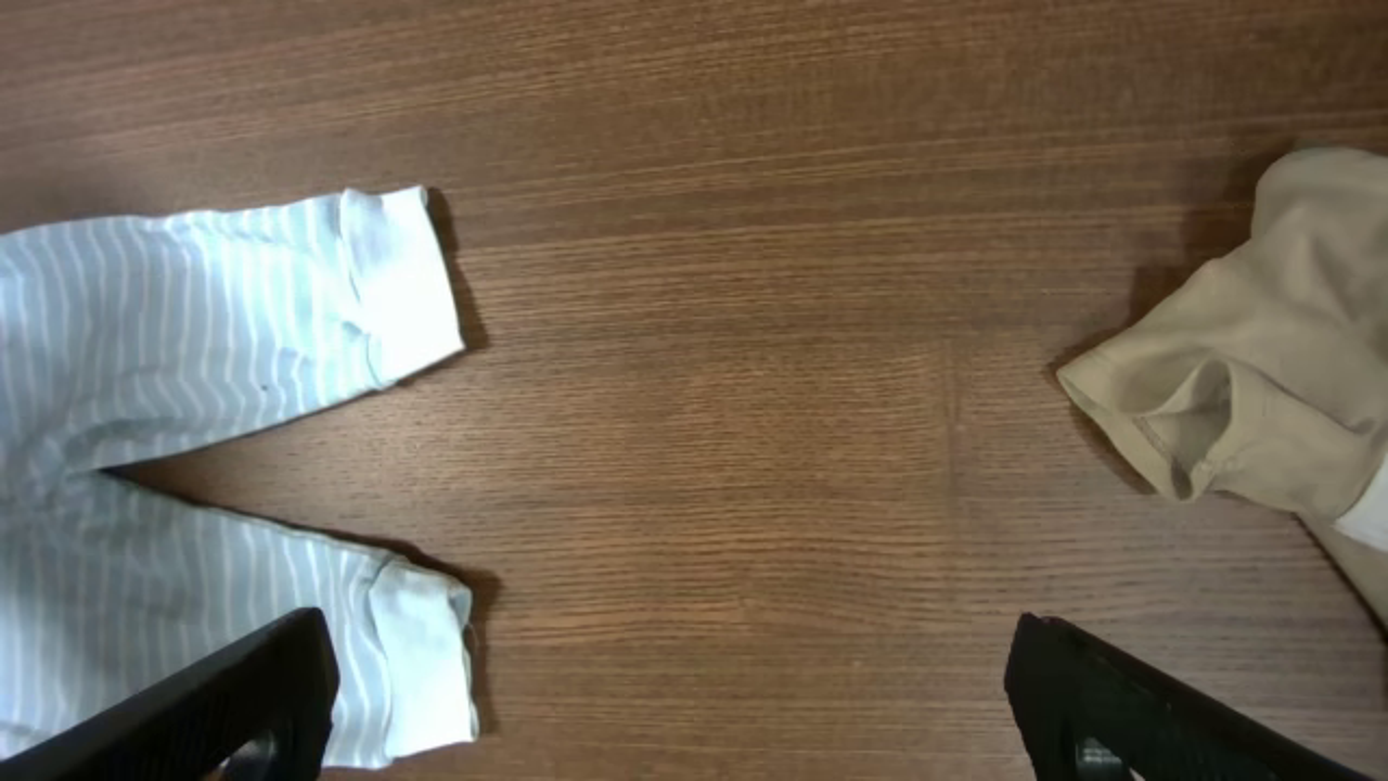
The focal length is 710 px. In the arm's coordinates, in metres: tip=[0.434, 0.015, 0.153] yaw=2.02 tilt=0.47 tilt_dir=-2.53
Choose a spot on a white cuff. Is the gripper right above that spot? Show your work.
White cuff: at (387, 231)
Where the gripper would land: (726, 497)
Error right in the picture ≈ -0.131 m
Error up in the picture ≈ 0.101 m
Picture right, in the arm's axes = (cos(yaw), sin(yaw)) = (cos(2.02), sin(2.02)) = (-0.434, 0.901)
Picture up, in the arm's axes = (-sin(yaw), cos(yaw)) = (-0.901, -0.434)
Move = error right × picture right + error up × picture up = -0.131 × (-0.434, 0.901) + 0.101 × (-0.901, -0.434) = (-0.034, -0.162) m
Target = tip + move = (0.434, 0.015) + (-0.034, -0.162) = (0.400, -0.147) m
Distance to move = √((-0.034)² + (-0.162)²) = 0.166 m
Lined up (within 0.02 m)? 0.166 ≥ 0.02, so no
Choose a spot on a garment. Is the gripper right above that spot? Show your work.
Garment: at (200, 324)
Where the gripper would land: (726, 497)
Error right in the picture ≈ -0.212 m
Error up in the picture ≈ 0.067 m
Picture right, in the arm's axes = (cos(yaw), sin(yaw)) = (cos(2.02), sin(2.02)) = (-0.434, 0.901)
Picture up, in the arm's axes = (-sin(yaw), cos(yaw)) = (-0.901, -0.434)
Move = error right × picture right + error up × picture up = -0.212 × (-0.434, 0.901) + 0.067 × (-0.901, -0.434) = (0.032, -0.220) m
Target = tip + move = (0.434, 0.015) + (0.032, -0.220) = (0.466, -0.205) m
Distance to move = √(0.032² + (-0.220)²) = 0.222 m
Lined up (within 0.02 m)? 0.222 ≥ 0.02, so no
